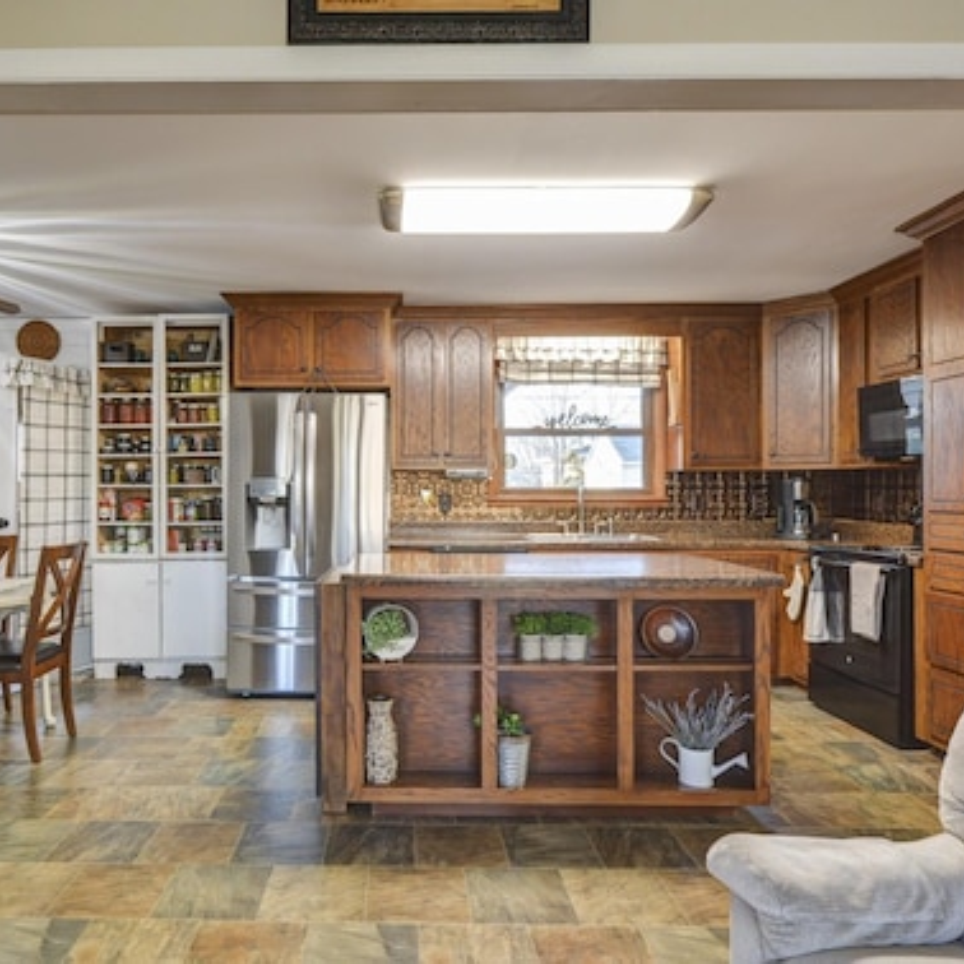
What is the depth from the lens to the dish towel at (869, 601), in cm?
428.1
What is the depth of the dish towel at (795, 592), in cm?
514.8
